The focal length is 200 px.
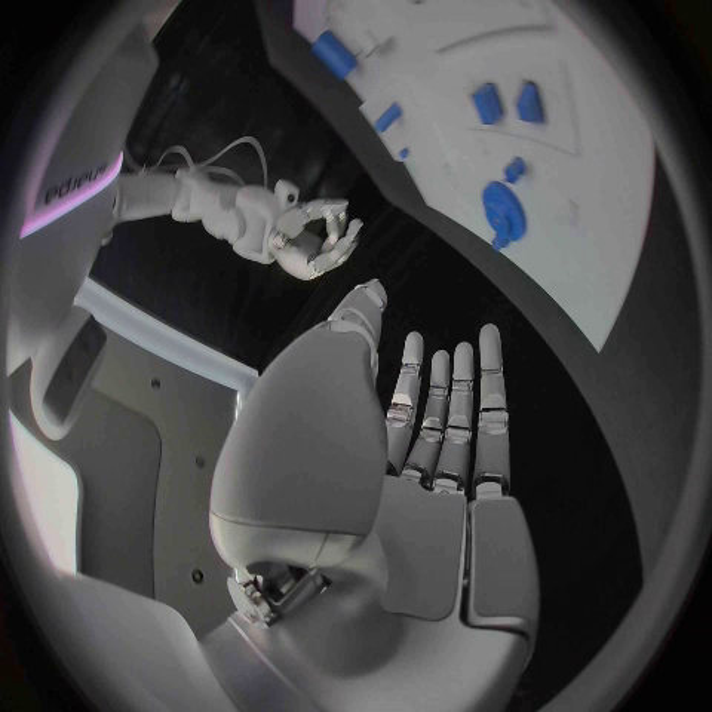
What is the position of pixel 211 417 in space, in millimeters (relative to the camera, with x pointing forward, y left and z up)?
(1216, 1053, -349)

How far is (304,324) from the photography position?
50.85 inches

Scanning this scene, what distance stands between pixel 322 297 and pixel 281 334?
45.5cm

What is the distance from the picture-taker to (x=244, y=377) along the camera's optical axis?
152.4 cm

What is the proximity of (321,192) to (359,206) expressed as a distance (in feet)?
0.813

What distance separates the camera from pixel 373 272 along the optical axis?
3.087 feet

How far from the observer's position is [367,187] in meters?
1.038

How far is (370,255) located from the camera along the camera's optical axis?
3.238 ft

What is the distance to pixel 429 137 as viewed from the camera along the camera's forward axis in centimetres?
19.1

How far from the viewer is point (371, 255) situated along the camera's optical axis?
3.200 feet

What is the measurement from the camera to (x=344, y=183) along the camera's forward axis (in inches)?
39.56

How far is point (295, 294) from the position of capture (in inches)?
52.60

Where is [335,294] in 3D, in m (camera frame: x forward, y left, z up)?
(1.151, 0.125, 0.292)

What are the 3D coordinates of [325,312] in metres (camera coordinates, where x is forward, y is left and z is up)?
(1.158, 0.185, 0.209)
